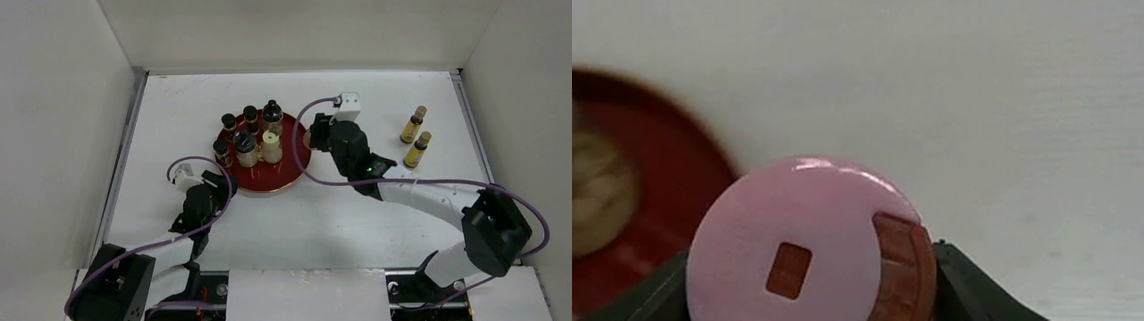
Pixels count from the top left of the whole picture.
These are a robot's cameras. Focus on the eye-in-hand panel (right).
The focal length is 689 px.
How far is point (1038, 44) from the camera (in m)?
0.36
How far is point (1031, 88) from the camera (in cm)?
35.6
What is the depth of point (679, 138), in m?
0.38
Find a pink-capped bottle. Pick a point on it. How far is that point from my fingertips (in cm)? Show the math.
Where the fingertips would meet: pixel (818, 263), depth ≈ 14.9 cm
Pink-capped bottle: pixel (806, 295), depth ≈ 12.2 cm
Ahead = object depth - fingertip depth = 12.2 - 14.9 = -2.7 cm
Right of the fingertips ≈ -0.1 cm
Down from the fingertips ≈ 0.2 cm
Total distance = sqrt(ahead^2 + right^2 + down^2) = sqrt((-2.7)^2 + (-0.1)^2 + 0.2^2) = 2.7 cm
